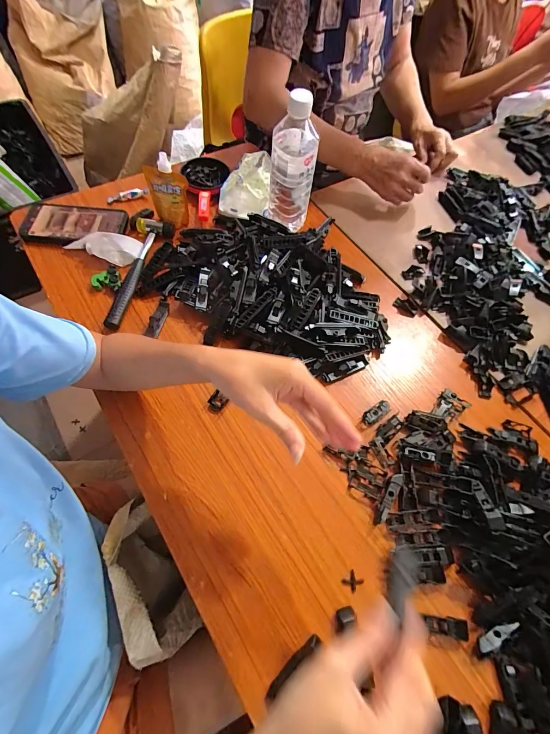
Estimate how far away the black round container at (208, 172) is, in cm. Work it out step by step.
Opposite edges: (180, 173), (230, 173)
Actual size ≈ 9.6 cm
Size in the image = 230 − 180 = 50 px
Focal length ≈ 330 px
Distance from the camera = focal length × actual size ÷ size in the image = 330 × 9.6 ÷ 50 = 63.4 cm
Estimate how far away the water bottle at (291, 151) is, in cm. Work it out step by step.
Opposite edges: (303, 88), (289, 231)
Actual size ≈ 22.6 cm
Size in the image = √((303 − 289)² + (231 − 88)²) = 144 px
Distance from the camera = focal length × actual size ÷ size in the image = 330 × 22.6 ÷ 144 = 51.8 cm
